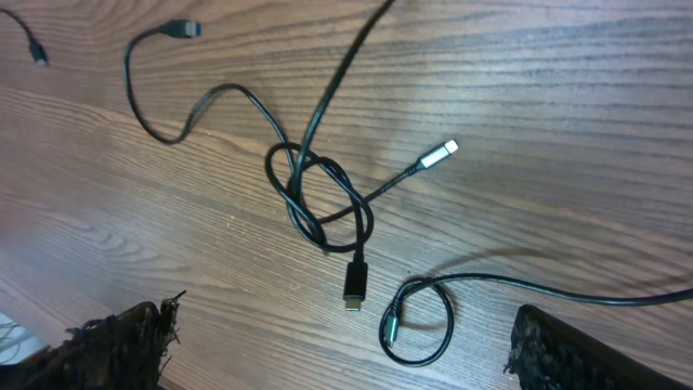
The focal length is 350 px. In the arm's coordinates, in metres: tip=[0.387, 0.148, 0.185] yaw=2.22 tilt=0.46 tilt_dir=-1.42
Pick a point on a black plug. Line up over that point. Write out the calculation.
Black plug: at (357, 269)
Going straight down, the gripper lands at: (444, 190)
Error right in the picture ≈ -0.032 m
Error up in the picture ≈ -0.029 m
Picture right, in the arm's axes = (cos(yaw), sin(yaw)) = (cos(2.22), sin(2.22)) = (-0.605, 0.797)
Picture up, in the arm's axes = (-sin(yaw), cos(yaw)) = (-0.797, -0.605)
Move = error right × picture right + error up × picture up = -0.032 × (-0.605, 0.797) + (-0.029) × (-0.797, -0.605) = (0.042, -0.008) m
Target = tip + move = (0.387, 0.148) + (0.042, -0.008) = (0.429, 0.140) m
Length of the move = √(0.042² + (-0.008)²) = 0.043 m
Lined up already (within 0.02 m)? 0.043 ≥ 0.02, so no
